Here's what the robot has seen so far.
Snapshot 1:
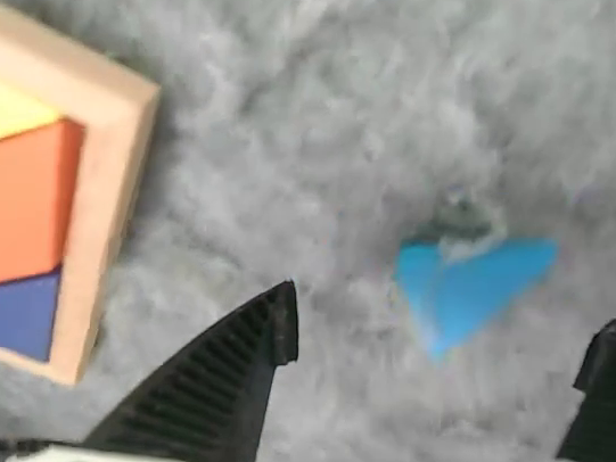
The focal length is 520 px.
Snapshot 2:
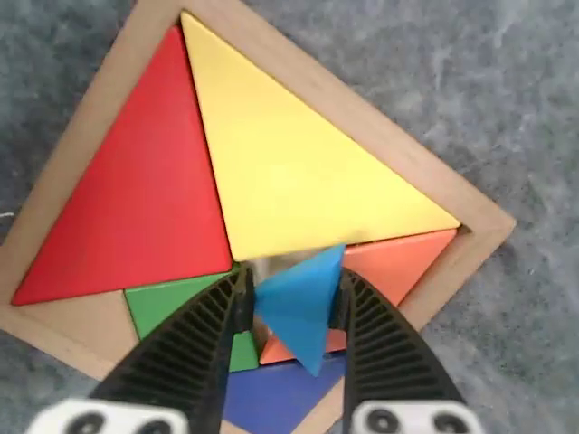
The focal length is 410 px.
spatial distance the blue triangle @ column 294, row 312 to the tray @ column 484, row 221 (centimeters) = 6.6
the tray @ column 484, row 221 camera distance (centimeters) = 13.0
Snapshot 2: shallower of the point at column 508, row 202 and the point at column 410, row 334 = point at column 410, row 334
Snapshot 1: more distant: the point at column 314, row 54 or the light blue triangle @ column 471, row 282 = light blue triangle @ column 471, row 282
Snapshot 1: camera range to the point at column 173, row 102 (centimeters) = 11.0
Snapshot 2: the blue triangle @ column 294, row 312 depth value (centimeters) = 11.9
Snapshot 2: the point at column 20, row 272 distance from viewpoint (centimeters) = 13.4
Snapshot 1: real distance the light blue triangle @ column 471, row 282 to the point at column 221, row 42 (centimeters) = 7.7
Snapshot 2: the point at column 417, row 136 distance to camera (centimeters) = 12.4
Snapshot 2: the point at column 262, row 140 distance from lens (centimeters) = 12.0
